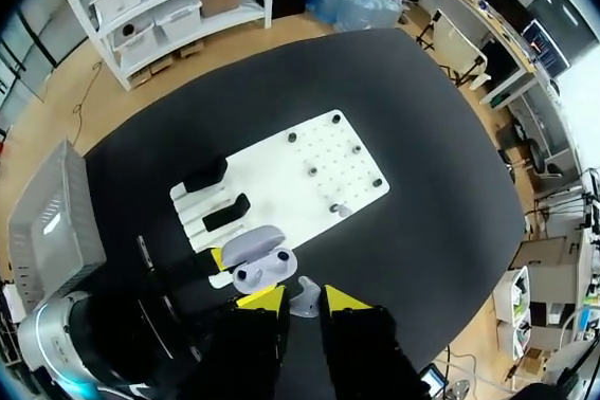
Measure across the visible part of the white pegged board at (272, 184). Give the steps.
True span ≈ 15.9 cm
Endpoints: (251, 145), (305, 242)
Apparent span = √((305 − 251)² + (242 − 145)²) = 111 px
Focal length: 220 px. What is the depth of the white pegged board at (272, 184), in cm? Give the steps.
Distance from the camera = focal length × true span / apparent span = 220 × 15.9 / 111 = 31.5 cm
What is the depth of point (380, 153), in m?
0.348
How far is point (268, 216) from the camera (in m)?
0.295
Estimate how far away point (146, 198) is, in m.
0.271
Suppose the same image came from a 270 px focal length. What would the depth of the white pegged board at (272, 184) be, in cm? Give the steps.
Distance from the camera = focal length × true span / apparent span = 270 × 15.9 / 111 = 38.7 cm
